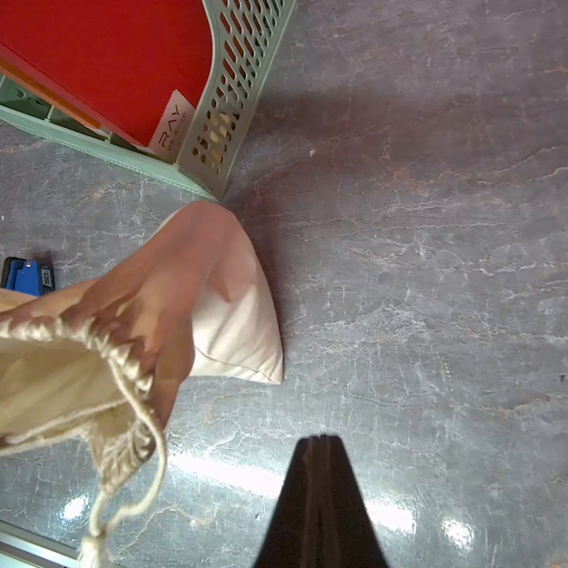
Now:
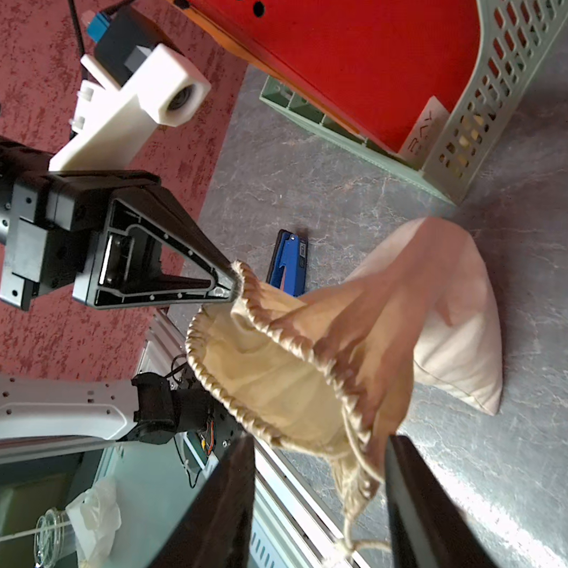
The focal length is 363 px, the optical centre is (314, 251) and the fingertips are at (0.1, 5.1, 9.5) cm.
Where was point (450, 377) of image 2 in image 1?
[237, 358]
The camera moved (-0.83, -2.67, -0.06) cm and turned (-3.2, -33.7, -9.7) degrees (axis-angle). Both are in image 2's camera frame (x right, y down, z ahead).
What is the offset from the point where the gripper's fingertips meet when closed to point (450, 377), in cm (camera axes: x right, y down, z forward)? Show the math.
Same point in image 1: (237, 358)
Lens distortion: small
With the camera's turn undone = (237, 358) rotated by (3.2, 33.7, 9.7) degrees = (441, 344)
Parallax in y = 344 − 377 = -33 px
Pixels from centre = 344 − 251 = 93 px
Depth = (focal length × move down − pixels from centre × move ahead) ÷ parallax = (363 × (-2.67) − 93 × (-0.06)) ÷ (-33) = (-969.21 − (-5.58)) ÷ (-33) = -963.63 ÷ (-33) = 29.2 cm
Right of the camera ≈ 11.0 cm
Down from the camera ≈ 9.5 cm
Offset = (right, down, depth) − fingertips = (11.0, 9.5, 29.2) − (0.1, 5.1, 9.5) = (10.9, 4.4, 19.7) cm
Would closing now pinch that exact spot? no
